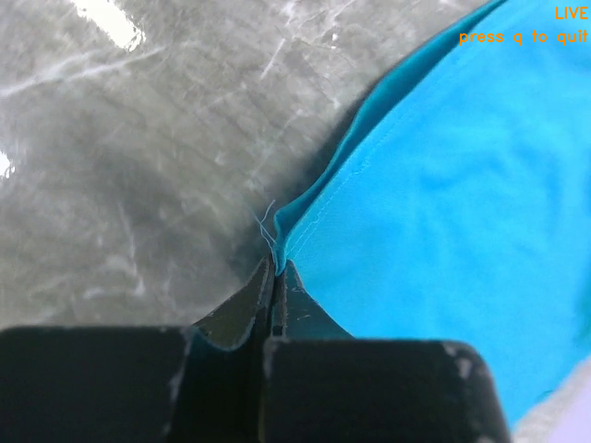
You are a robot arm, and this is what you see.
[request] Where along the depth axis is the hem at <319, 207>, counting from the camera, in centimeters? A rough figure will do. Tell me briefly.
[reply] Estimated at 19 cm.
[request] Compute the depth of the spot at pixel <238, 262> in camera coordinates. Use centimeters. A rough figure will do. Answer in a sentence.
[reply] I'd say 18 cm.
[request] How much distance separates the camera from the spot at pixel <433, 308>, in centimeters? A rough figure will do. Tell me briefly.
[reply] 25 cm from the camera.
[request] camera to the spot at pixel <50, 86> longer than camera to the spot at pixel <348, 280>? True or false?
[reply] False.
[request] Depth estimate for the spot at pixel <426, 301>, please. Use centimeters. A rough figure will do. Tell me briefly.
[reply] About 24 cm from the camera.
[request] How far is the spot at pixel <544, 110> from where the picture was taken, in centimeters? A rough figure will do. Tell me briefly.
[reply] 24 cm, roughly.
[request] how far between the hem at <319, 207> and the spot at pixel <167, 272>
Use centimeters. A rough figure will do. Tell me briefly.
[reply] Somewhere around 8 cm.
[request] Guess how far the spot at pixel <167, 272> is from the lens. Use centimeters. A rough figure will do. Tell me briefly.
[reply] Close to 17 cm.
